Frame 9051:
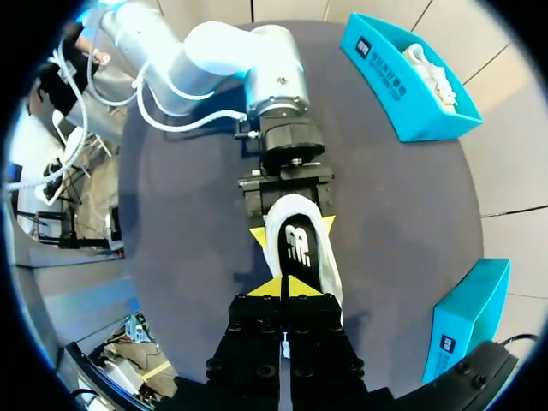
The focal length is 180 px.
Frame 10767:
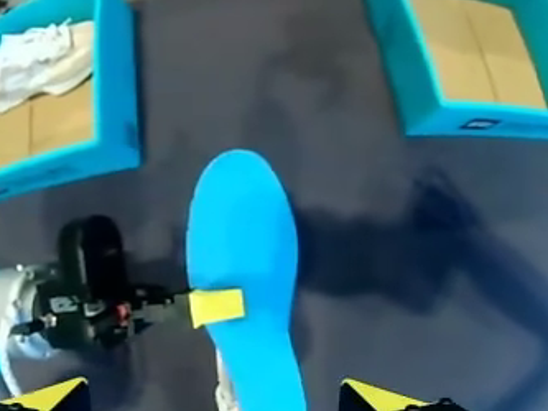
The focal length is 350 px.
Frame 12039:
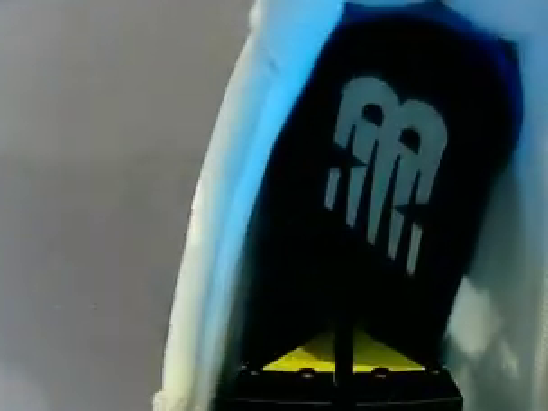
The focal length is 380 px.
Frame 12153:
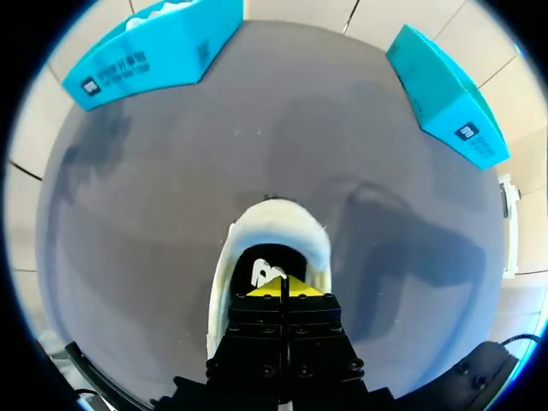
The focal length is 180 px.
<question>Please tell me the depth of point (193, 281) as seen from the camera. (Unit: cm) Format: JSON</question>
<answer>{"answer_cm": 16.5}</answer>
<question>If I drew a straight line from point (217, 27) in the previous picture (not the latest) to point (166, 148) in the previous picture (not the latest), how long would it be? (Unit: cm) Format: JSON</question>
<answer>{"answer_cm": 5.4}</answer>
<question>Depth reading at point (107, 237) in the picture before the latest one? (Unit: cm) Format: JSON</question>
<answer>{"answer_cm": 15.5}</answer>
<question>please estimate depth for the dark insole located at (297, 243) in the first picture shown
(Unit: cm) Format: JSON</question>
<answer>{"answer_cm": 24.8}</answer>
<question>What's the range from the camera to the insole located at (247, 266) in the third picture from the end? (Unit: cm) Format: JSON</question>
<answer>{"answer_cm": 26.1}</answer>
